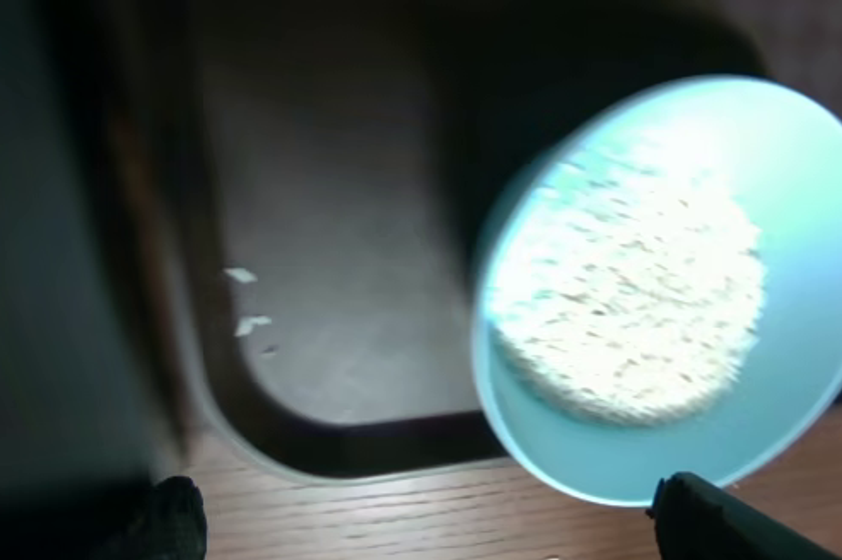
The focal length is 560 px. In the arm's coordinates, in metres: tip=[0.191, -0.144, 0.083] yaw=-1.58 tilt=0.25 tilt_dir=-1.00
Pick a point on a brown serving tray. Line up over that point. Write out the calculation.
Brown serving tray: pixel (344, 120)
Going straight down, the gripper lands at: (364, 323)
Error right in the image: about -0.005 m
Error up in the image: about 0.063 m
Image right, in the arm's axes = (cos(yaw), sin(yaw)) = (cos(-1.58), sin(-1.58)) = (-0.009, -1.000)
Image up, in the arm's axes = (-sin(yaw), cos(yaw)) = (1.000, -0.009)
Move = error right * image right + error up * image up = -0.005 * (-0.009, -1.000) + 0.063 * (1.000, -0.009) = (0.063, 0.004) m
Goal = tip + move = (0.191, -0.144) + (0.063, 0.004) = (0.254, -0.140) m
Length of the move = sqrt(0.063^2 + 0.004^2) = 0.063 m
Lined up before the move (within 0.02 m)? 0.063 >= 0.02, so no
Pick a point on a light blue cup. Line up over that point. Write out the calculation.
Light blue cup: pixel (791, 159)
Going straight down, the gripper lands at: (364, 323)
Error right in the image: about 0.118 m
Error up in the image: about 0.054 m
Image right, in the arm's axes = (cos(yaw), sin(yaw)) = (cos(-1.58), sin(-1.58)) = (-0.009, -1.000)
Image up, in the arm's axes = (-sin(yaw), cos(yaw)) = (1.000, -0.009)
Move = error right * image right + error up * image up = 0.118 * (-0.009, -1.000) + 0.054 * (1.000, -0.009) = (0.053, -0.118) m
Goal = tip + move = (0.191, -0.144) + (0.053, -0.118) = (0.244, -0.262) m
Length of the move = sqrt(0.053^2 + (-0.118)^2) = 0.129 m
Lined up before the move (within 0.02 m)? 0.129 >= 0.02, so no
